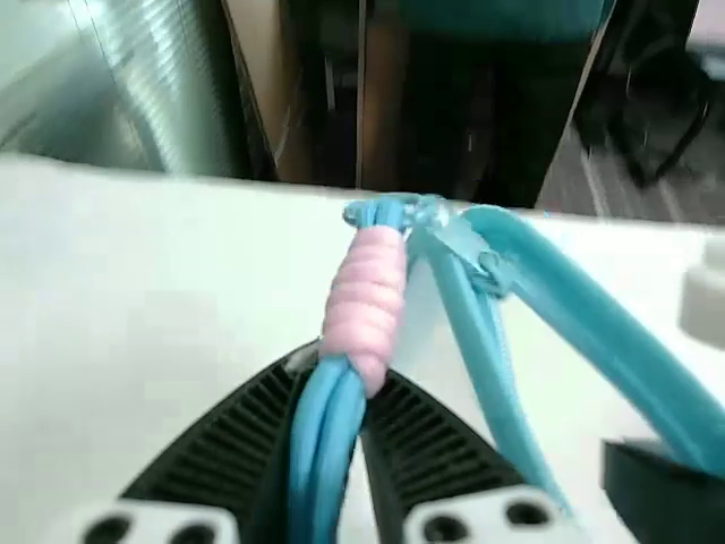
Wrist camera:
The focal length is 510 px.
1. Would the pink wrap go between two walls 0.3in apart? True or false?
false
